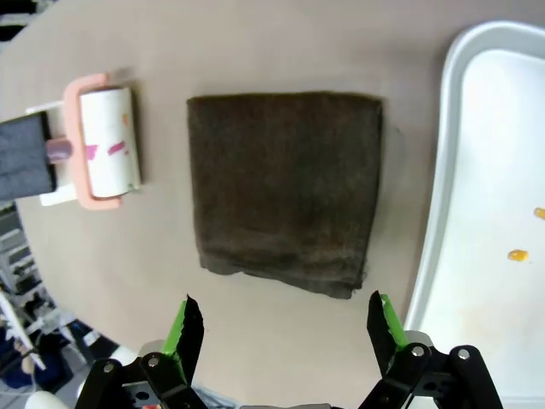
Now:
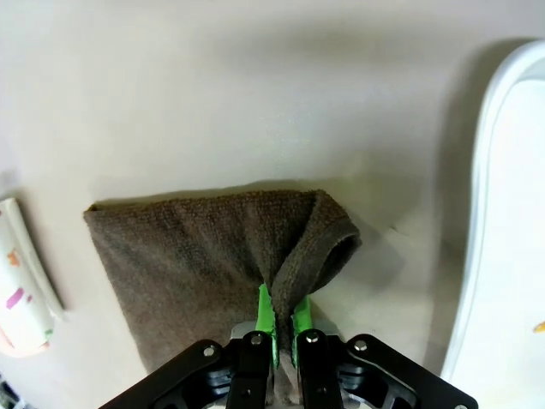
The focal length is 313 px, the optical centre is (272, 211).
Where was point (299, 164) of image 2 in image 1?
[342, 81]
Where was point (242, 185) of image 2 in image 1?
[305, 90]
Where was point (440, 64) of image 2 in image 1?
[435, 33]
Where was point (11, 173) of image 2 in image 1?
[129, 69]
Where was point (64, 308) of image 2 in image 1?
[142, 181]
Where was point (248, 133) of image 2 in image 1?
[314, 58]
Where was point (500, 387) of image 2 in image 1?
[480, 315]
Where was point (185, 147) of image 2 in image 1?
[273, 62]
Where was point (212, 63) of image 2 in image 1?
[298, 15]
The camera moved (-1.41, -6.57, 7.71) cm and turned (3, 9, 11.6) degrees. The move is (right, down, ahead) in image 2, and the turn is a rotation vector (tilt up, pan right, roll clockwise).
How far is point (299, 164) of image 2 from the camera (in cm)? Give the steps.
In image 1: (342, 81)
Lens distortion: too large to triangulate
Depth ≈ 13.8 cm
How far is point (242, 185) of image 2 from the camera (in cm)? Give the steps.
In image 1: (305, 90)
Lens distortion: too large to triangulate
Depth ≈ 14.7 cm
